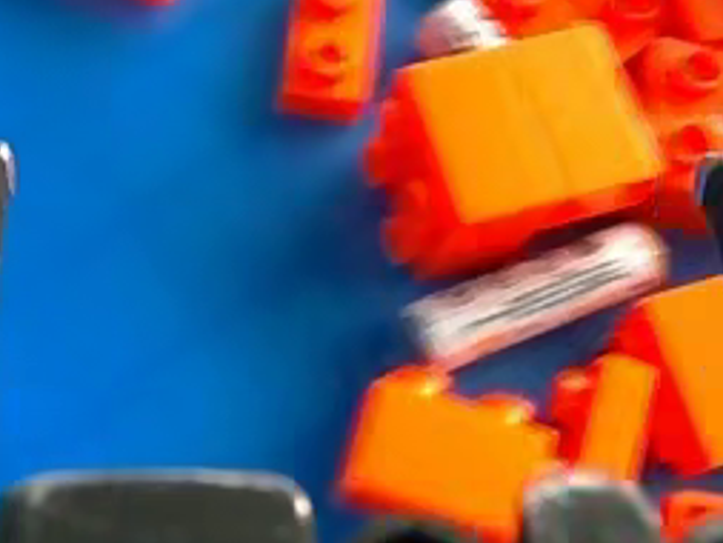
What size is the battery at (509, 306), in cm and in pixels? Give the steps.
True span ≈ 4.6 cm
Edge pixels: (415, 342), (663, 248)
Span in pixels = √((663 − 415)² + (342 − 248)²) = 265 px
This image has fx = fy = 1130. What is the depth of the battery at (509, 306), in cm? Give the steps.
Depth = focal length × true span ÷ span in pixels = 1130 × 4.6 ÷ 265 = 19.6 cm
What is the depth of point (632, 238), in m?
0.186
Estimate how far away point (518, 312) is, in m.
0.181
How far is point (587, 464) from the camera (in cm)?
16.8
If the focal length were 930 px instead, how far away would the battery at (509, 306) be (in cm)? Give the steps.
Depth = focal length × true span ÷ span in pixels = 930 × 4.6 ÷ 265 = 16.1 cm
